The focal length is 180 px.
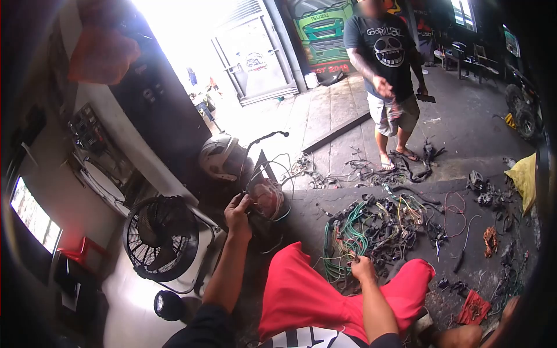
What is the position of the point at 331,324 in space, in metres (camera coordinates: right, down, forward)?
(0.148, 0.407, 0.342)

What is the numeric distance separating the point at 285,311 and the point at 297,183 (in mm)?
1652

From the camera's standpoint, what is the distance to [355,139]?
200.8 centimetres

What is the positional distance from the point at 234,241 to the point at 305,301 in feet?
0.875

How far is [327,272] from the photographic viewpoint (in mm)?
875

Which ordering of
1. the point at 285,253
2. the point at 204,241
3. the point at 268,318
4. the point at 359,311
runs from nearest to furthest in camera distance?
the point at 359,311
the point at 268,318
the point at 285,253
the point at 204,241

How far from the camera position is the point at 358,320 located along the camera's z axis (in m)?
0.327

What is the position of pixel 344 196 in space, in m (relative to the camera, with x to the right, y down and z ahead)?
(0.478, 0.155, 1.206)

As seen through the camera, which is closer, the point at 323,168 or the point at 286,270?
the point at 286,270

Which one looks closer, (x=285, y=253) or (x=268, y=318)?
(x=268, y=318)

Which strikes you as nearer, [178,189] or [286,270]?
[286,270]

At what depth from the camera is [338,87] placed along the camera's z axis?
3200 millimetres

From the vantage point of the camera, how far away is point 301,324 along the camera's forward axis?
0.359 metres

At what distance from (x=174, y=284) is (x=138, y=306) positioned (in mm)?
634

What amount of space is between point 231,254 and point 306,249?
29.25 inches

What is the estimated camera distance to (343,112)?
100.27 inches

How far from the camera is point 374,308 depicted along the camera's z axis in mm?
303

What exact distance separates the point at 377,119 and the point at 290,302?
1.371 meters

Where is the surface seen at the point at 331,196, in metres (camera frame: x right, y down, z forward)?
(0.389, 0.153, 1.238)

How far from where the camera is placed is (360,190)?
1.166 m

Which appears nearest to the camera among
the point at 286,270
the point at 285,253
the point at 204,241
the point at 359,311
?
the point at 359,311

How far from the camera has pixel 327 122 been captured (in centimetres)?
250.3

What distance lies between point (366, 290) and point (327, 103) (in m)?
3.055
